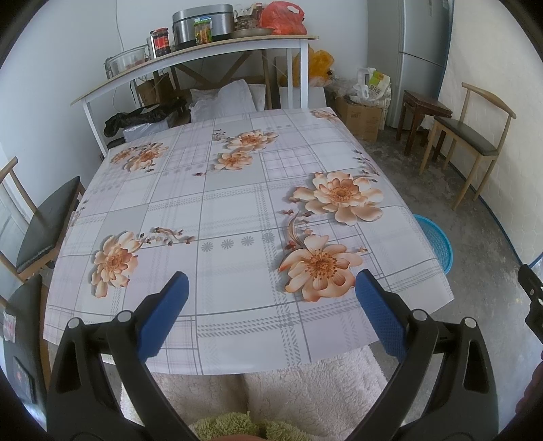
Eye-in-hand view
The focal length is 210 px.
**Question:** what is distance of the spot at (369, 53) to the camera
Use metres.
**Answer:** Approx. 1.435 meters

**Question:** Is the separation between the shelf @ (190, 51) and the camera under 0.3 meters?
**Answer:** No

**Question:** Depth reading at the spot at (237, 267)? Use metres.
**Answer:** Approx. 0.218 meters

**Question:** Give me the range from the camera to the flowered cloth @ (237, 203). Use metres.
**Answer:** Approx. 0.289 meters

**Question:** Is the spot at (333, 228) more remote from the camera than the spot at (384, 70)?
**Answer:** No

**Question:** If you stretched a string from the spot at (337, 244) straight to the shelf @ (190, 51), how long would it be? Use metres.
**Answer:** Approx. 0.821 meters

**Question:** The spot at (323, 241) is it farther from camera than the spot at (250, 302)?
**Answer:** Yes

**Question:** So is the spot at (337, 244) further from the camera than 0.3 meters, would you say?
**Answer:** No

